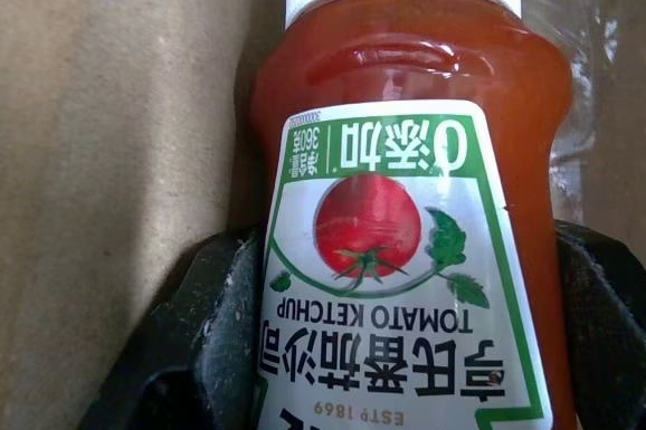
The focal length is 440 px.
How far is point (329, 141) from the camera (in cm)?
7.2
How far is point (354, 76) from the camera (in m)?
0.072
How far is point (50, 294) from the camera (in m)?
0.065
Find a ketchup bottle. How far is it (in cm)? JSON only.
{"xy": [407, 248], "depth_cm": 6.7}
